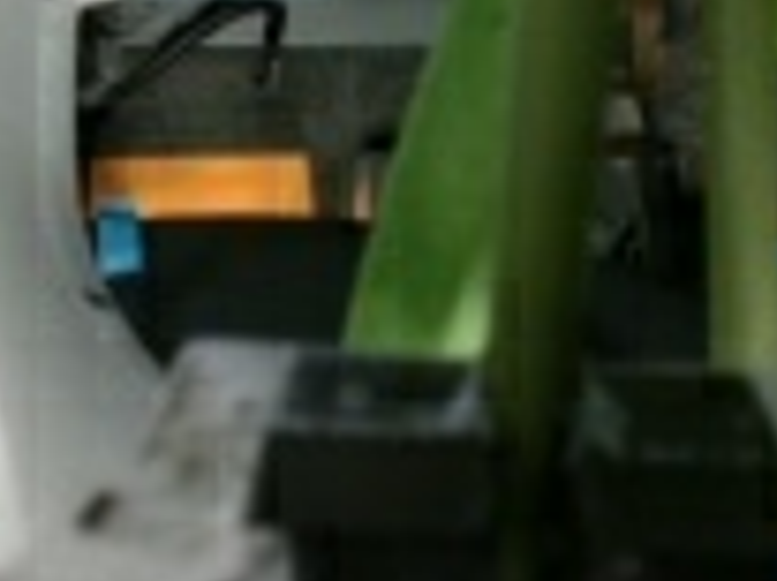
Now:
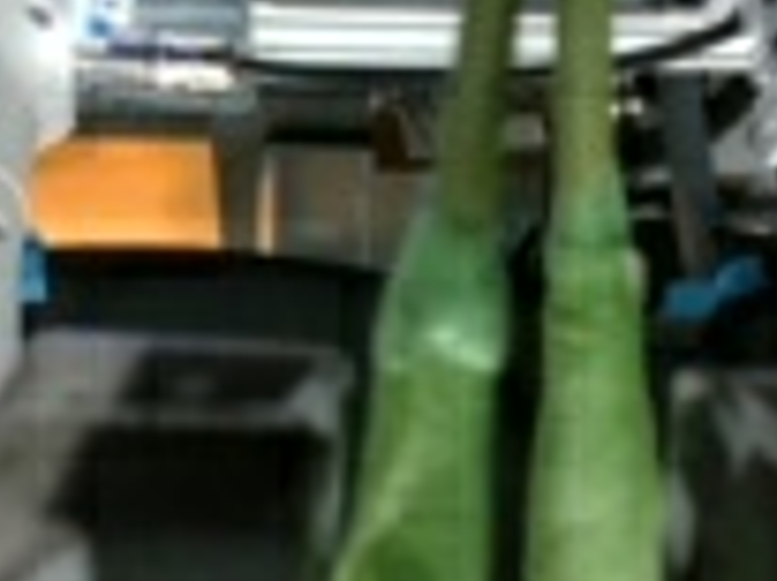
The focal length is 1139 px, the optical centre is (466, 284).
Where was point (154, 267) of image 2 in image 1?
[245, 232]
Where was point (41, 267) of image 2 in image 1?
[135, 234]
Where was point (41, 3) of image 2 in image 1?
out of view
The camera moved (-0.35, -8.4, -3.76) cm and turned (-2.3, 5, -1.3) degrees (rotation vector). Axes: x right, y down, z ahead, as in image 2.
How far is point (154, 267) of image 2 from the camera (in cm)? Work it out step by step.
In image 1: (245, 232)
Lens distortion: small
Without the rotation = (245, 232) rotated by (2.3, -5, 1.3) degrees = (141, 178)
Parallax in y = 178 - 267 = -89 px
Pixels from centre = 178 - 284 = -106 px
Depth = (focal length * move down - pixels from centre * move ahead) / parallax = (1139 * (-8.4) - (-106) * (-3.76)) / (-89) = (-9567.6 - 398.56) / (-89) = -9966.16 / (-89) = 112.0 cm
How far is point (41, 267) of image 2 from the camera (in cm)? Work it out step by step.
In image 1: (135, 234)
Lens distortion: small
Without the rotation = (135, 234) rotated by (2.3, -5, 1.3) degrees = (25, 177)
Parallax in y = 177 - 267 = -90 px
Pixels from centre = 177 - 284 = -107 px
Depth = (focal length * move down - pixels from centre * move ahead) / parallax = (1139 * (-8.4) - (-107) * (-3.76)) / (-90) = (-9567.6 - 402.32) / (-90) = -9969.92 / (-90) = 110.8 cm
